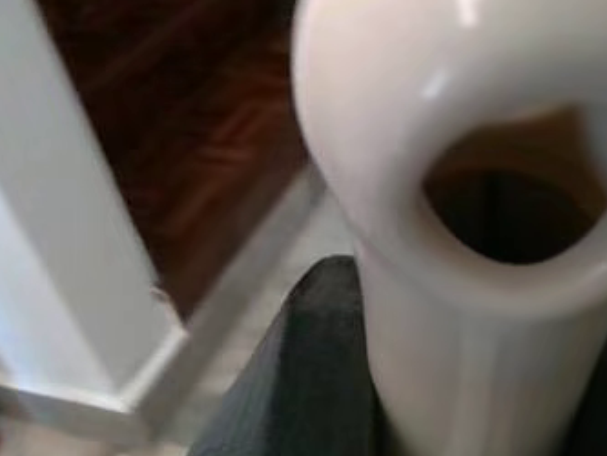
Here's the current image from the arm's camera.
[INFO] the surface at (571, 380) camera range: 6 centimetres
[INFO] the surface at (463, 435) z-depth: 6 centimetres
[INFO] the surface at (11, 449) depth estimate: 112 centimetres
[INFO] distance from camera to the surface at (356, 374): 7 centimetres
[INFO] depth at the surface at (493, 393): 6 centimetres
